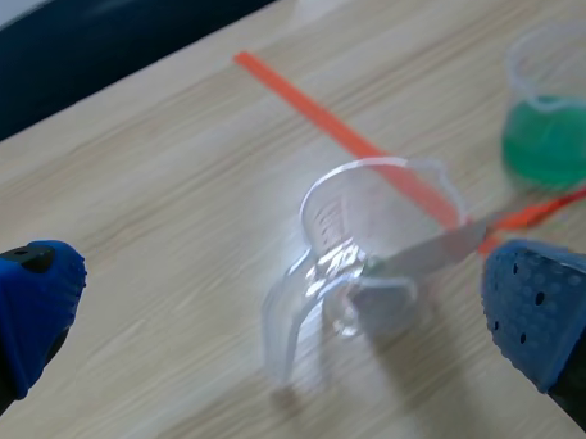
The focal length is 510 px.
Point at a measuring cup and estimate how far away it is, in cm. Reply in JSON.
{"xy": [577, 75], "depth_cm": 38.3}
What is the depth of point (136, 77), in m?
0.584
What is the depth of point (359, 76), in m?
0.510
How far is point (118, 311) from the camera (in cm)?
39.7
